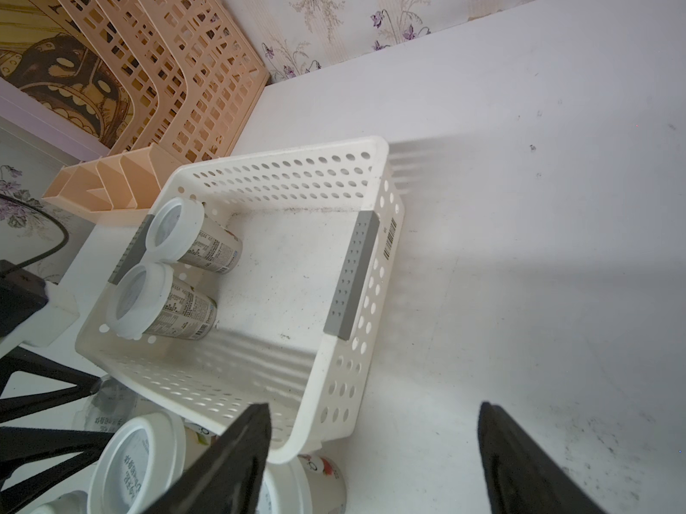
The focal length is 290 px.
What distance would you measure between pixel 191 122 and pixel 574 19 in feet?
1.66

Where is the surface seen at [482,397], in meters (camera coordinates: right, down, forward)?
(0.095, 0.089, 0.189)

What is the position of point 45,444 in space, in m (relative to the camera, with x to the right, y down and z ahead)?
(-0.203, 0.120, 0.219)

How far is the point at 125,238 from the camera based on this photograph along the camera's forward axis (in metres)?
0.57

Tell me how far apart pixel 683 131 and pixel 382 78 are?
32.3 cm

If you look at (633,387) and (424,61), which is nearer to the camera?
(633,387)

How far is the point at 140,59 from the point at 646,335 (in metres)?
0.67

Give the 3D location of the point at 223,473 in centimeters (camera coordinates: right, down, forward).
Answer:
(-2.8, 4.7, 7.1)

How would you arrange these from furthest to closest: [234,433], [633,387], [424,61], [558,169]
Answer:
1. [424,61]
2. [558,169]
3. [633,387]
4. [234,433]

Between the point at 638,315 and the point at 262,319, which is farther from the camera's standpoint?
the point at 262,319

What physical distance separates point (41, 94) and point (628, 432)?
29.65 inches

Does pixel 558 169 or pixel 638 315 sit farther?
pixel 558 169

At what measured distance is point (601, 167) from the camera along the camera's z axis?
0.689 feet

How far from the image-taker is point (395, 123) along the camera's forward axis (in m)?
0.35

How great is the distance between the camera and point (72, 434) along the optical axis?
0.23 m

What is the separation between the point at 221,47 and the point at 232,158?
286mm

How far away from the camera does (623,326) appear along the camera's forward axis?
0.546 ft

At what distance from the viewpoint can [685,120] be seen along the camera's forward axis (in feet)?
0.64

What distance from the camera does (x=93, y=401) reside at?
0.27 meters

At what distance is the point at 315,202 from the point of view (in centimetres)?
33.5

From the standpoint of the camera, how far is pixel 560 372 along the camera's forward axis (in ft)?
0.57

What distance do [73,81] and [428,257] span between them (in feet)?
2.01

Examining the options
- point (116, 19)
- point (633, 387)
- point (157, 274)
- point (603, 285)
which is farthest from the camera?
point (116, 19)
